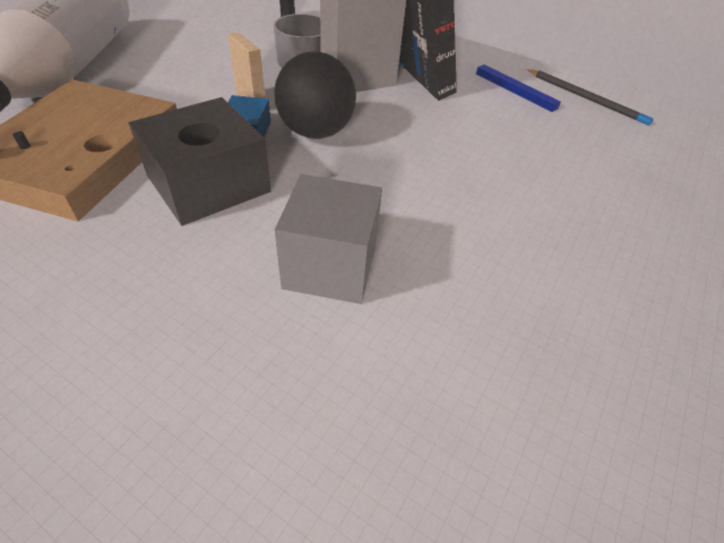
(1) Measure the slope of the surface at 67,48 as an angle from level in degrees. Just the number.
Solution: 80
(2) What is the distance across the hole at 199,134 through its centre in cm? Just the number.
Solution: 2.7
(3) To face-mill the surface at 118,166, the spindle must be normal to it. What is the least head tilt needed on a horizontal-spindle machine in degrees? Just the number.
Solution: 0
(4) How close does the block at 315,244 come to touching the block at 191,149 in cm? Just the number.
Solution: 5.0
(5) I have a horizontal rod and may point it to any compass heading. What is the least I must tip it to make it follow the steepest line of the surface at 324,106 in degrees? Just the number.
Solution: 76
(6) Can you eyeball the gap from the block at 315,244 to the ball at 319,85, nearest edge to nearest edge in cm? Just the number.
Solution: 9.2
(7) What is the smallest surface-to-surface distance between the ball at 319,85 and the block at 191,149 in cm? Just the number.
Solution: 3.8
